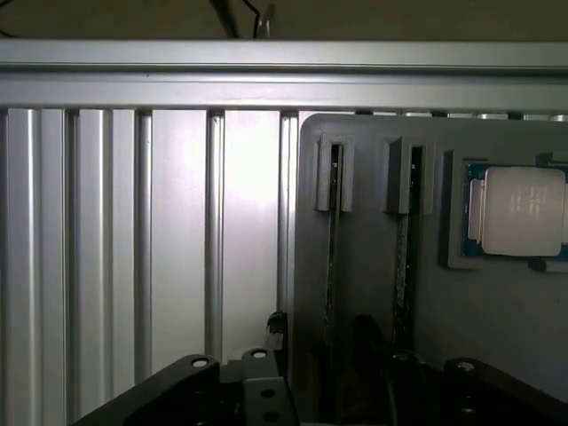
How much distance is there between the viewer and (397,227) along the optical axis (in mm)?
176

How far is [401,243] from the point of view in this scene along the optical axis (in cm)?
17.5

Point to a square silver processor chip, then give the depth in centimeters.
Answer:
[524, 210], 16.3 centimeters

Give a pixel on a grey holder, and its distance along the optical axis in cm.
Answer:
(497, 319), 17.7 cm

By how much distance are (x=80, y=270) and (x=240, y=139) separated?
11.2 centimetres

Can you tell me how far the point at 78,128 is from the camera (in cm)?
18.9

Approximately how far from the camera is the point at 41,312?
0.620 feet

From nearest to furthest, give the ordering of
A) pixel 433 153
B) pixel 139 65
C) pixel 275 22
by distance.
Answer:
1. pixel 433 153
2. pixel 139 65
3. pixel 275 22

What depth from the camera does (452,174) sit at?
16.8cm

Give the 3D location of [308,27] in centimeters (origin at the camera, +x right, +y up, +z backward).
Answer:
(7.2, 54.6, -100.2)

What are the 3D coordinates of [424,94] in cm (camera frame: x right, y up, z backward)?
(7.4, 6.5, -18.3)

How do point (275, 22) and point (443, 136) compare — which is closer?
point (443, 136)

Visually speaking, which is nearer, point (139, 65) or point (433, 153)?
point (433, 153)

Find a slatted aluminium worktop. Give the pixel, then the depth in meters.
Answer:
(177, 222), 0.188 meters

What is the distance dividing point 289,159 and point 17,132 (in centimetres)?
14.9

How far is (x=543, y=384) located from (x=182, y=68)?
0.823 ft

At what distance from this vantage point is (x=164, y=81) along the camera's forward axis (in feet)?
0.611

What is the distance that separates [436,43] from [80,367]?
260 millimetres

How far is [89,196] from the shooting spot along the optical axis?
0.188 m

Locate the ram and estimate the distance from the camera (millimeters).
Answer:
(333, 256), 171 millimeters

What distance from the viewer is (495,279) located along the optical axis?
17.7 centimetres
